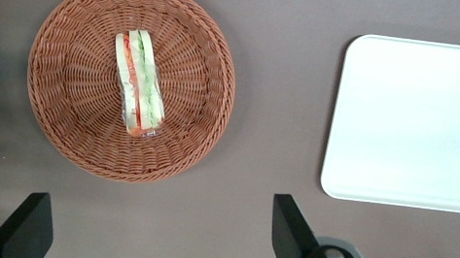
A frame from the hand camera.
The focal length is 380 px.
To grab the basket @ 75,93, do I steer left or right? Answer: left
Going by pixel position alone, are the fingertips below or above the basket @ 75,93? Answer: below
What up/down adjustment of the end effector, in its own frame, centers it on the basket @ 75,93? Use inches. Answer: 1.5 down
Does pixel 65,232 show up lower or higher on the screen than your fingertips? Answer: lower
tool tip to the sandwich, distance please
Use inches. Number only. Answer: 12.2
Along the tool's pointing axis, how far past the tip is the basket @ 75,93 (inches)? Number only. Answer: 16.3
